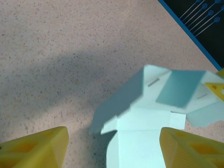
What distance separates the desk @ 53,35 from the camera, in cm? Roughly is fine. The range from the camera to the desk @ 53,35 is 30 centimeters.
Tell me the distance from the camera to the paper box @ 150,122. Give it in cm. Roughly is fine. The range from the camera to the paper box @ 150,122 is 27 centimeters.
Work out how far pixel 144,102 is from the camera's viewpoint. Give it in cm. Roughly is fine. Judging by eye, pixel 144,102 is 24 centimeters from the camera.
How far does the camera sit from pixel 32,82, in cm? Roughly is fine. Judging by eye, pixel 32,82 is 24 centimeters from the camera.
How far is pixel 204,18 from me, looking through this camera, in cm? Roughly is fine. From the viewpoint of this photo, pixel 204,18 is 56 centimeters away.
Pixel 157,9 — depth, in cm? Roughly is fine. From where the picture was taken, pixel 157,9 is about 56 centimeters away.
